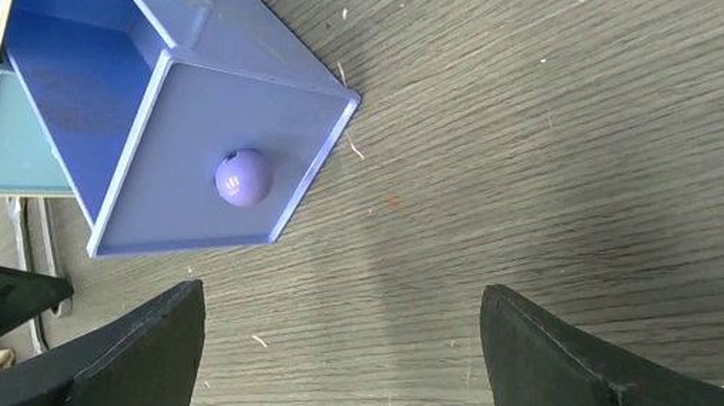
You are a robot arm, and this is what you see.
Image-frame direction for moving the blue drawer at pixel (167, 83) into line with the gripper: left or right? right
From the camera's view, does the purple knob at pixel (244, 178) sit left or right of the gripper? left
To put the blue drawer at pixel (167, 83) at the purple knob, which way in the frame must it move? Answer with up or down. down
